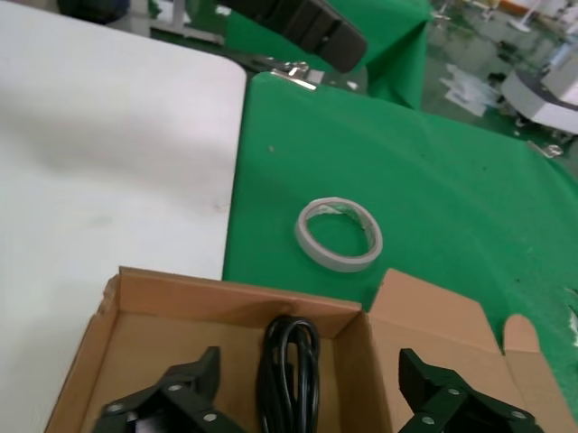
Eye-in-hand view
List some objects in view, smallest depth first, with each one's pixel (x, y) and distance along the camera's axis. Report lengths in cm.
- black coiled cable: [288, 397]; 22.9 cm
- cardboard box: [145, 324]; 25.7 cm
- white tape roll: [324, 257]; 34.3 cm
- silver metal clip: [295, 72]; 59.9 cm

